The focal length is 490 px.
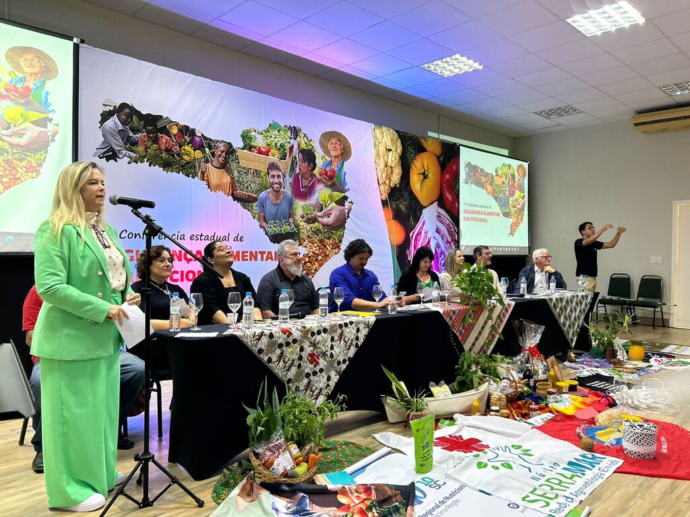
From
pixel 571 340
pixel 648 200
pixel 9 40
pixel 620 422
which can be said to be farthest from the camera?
pixel 648 200

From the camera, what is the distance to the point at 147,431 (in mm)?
2072

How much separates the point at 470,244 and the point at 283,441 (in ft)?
21.5

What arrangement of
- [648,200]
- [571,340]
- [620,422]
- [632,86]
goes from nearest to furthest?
[620,422] → [571,340] → [632,86] → [648,200]

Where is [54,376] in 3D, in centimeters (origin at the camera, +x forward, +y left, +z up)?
(208, 122, -50)

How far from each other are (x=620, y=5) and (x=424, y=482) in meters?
4.74

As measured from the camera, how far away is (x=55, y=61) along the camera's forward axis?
398 centimetres

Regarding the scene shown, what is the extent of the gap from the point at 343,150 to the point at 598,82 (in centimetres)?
362

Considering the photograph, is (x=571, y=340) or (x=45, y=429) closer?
(x=45, y=429)

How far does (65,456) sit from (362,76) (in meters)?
5.70

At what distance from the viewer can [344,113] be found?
275 inches

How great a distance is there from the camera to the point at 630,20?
4.97 meters

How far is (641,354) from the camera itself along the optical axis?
206 inches

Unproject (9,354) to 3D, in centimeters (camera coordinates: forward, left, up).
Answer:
(76, 51, -15)

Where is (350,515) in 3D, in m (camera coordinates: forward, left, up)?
(1.98, -0.02, -1.03)

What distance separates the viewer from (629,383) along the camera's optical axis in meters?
4.33

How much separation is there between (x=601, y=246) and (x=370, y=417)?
5163 millimetres

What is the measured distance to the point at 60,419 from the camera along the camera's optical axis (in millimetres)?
2086

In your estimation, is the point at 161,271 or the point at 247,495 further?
the point at 161,271

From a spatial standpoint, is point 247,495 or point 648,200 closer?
point 247,495

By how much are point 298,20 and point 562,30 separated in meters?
2.76

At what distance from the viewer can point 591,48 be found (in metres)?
5.63

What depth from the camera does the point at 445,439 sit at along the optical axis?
2930 millimetres
